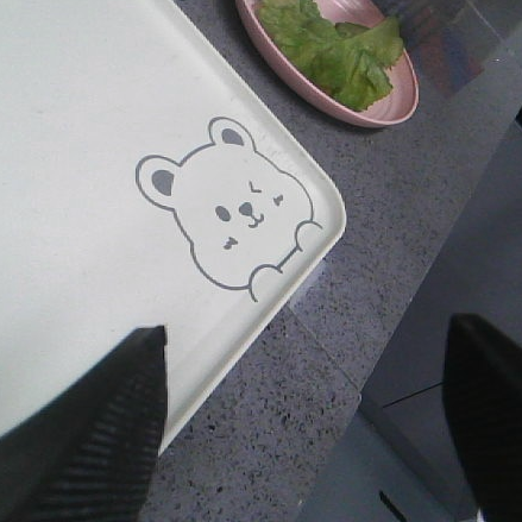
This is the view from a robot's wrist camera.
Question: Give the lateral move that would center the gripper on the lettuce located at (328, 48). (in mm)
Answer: Maybe 28 mm right.

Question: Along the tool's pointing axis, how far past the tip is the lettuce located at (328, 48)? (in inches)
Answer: That'd be 15 in.

